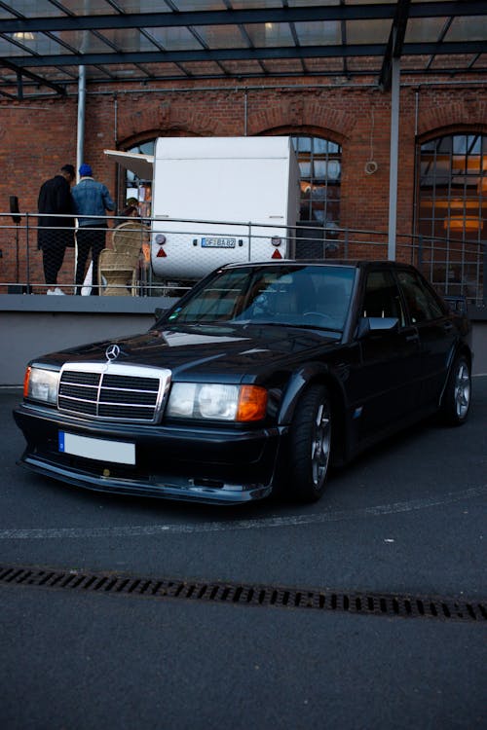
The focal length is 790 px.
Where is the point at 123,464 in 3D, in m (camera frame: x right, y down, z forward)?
(-0.66, 0.54, 4.34)

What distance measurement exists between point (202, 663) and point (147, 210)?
14208mm

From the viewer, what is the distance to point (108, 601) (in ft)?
10.6

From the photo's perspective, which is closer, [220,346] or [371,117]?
[220,346]

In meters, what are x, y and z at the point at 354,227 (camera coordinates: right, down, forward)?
(2.24, -2.80, 16.12)

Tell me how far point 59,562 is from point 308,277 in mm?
2742

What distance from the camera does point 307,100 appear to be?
16.1 meters

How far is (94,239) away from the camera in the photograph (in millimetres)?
10242

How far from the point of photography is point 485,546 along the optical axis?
3982 millimetres

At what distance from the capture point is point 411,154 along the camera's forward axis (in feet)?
52.2

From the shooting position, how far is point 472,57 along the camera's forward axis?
1474 centimetres

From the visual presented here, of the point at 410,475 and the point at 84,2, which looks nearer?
the point at 410,475

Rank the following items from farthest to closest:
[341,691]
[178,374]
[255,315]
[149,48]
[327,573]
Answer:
1. [149,48]
2. [255,315]
3. [178,374]
4. [327,573]
5. [341,691]

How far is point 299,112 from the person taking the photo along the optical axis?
16094mm

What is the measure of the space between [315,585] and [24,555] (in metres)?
1.40

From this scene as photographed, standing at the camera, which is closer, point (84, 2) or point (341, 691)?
point (341, 691)

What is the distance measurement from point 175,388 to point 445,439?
334cm

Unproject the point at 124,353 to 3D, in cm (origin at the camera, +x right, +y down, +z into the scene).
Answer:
(-70, -7, 467)

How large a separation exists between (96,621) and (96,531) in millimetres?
1145

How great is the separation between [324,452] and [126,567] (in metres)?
1.60

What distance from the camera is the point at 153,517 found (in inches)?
174

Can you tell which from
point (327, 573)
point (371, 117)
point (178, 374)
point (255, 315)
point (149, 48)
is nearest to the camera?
point (327, 573)

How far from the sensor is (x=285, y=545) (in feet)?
13.0
